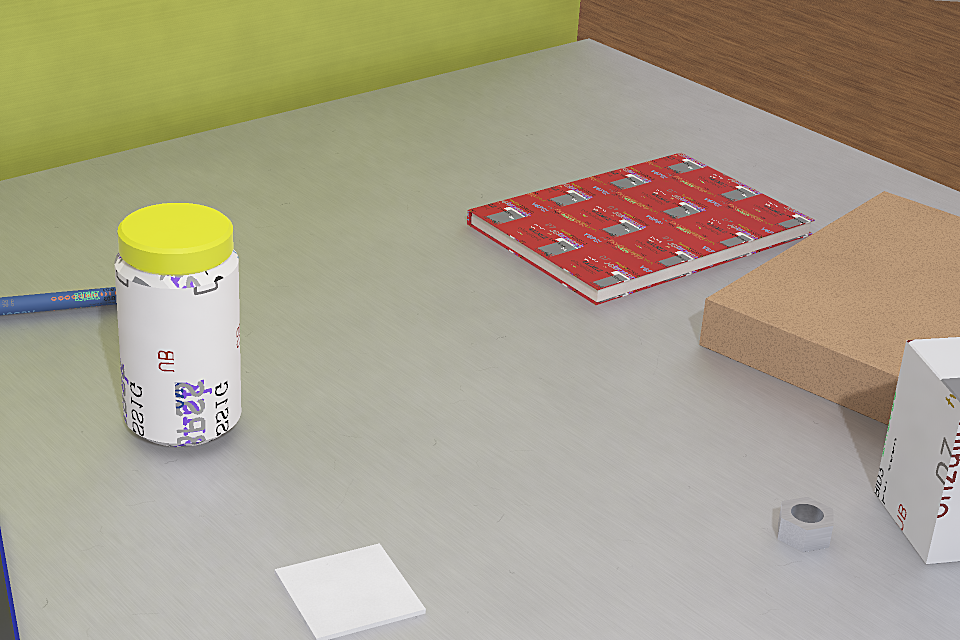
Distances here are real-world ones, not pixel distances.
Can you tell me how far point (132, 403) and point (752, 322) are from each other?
0.359 meters

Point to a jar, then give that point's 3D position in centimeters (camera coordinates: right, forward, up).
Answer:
(178, 323), at (-15.1, 81.3, -0.2)

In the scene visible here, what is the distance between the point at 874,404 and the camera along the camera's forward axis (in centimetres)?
91.4

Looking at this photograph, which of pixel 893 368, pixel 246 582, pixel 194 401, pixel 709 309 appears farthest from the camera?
pixel 709 309

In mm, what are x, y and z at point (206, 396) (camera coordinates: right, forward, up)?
(-142, 839, -40)

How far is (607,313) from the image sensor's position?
1012mm

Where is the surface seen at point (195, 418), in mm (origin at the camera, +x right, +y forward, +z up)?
(-148, 842, -51)

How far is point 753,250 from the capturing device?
109.8 centimetres

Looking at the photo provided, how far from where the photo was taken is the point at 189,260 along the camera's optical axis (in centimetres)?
80.0

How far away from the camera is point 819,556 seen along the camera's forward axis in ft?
2.632

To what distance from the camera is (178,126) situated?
1247 millimetres

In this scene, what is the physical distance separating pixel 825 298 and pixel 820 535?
0.212 metres

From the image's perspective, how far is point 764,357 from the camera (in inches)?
37.51

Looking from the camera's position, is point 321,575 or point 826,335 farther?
point 826,335

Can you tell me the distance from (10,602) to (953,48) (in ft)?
11.220

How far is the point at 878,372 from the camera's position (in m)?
0.905

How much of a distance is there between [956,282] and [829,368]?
0.434ft

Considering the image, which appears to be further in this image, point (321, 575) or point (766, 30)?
point (766, 30)
